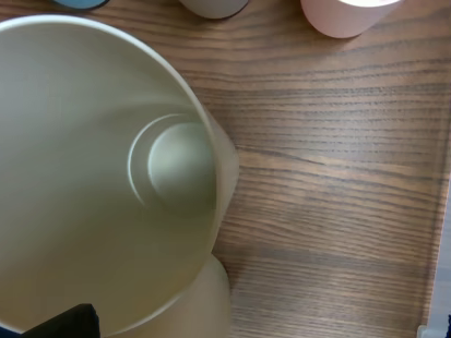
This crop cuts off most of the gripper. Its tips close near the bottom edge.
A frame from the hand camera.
sideways and up-down fingertip shift to the beige tapered cup at pixel x=81, y=157:
Left 3.9 inches, then up 0.4 inches
end effector advance needed to reach the beige tapered cup at pixel x=81, y=157:
4.0 inches
